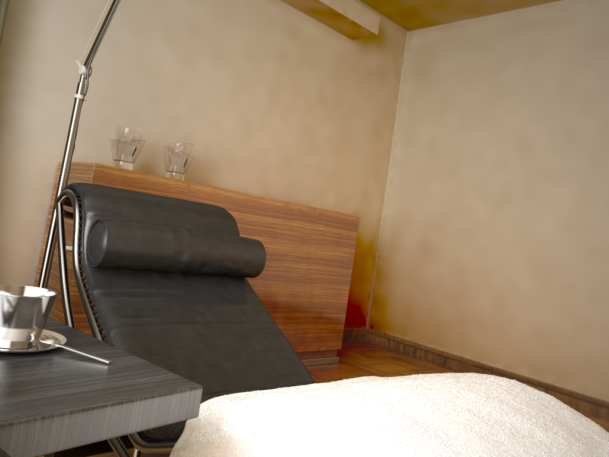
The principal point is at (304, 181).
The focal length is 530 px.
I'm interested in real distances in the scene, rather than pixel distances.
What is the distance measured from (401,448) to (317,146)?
2981 mm

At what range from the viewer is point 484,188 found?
11.7 feet

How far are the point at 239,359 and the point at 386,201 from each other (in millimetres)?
2833

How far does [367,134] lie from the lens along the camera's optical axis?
396 centimetres

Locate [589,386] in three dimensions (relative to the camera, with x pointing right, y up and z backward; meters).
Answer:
(1.58, -1.13, -2.90)

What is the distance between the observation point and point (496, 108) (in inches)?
141

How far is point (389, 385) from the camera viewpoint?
3.13ft

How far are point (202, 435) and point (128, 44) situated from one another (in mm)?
2194

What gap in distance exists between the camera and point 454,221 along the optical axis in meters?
3.67

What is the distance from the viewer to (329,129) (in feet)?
12.0

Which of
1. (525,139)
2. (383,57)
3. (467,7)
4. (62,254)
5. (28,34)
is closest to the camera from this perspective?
(62,254)

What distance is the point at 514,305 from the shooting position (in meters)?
3.27

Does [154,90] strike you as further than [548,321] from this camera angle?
No

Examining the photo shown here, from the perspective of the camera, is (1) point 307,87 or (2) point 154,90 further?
(1) point 307,87

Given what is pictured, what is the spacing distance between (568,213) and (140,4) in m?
2.70

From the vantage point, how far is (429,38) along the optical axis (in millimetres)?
4097

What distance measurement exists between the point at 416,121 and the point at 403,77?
416 millimetres

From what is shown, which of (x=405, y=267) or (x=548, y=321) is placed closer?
(x=548, y=321)

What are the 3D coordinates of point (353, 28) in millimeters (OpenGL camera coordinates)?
(334, 1041, -3579)

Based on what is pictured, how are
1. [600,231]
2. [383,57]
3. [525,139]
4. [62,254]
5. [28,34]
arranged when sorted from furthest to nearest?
[383,57]
[525,139]
[600,231]
[28,34]
[62,254]

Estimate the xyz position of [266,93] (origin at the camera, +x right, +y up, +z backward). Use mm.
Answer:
(-239, 544, -3270)

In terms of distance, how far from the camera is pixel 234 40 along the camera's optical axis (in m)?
3.09

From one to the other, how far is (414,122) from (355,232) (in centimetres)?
125
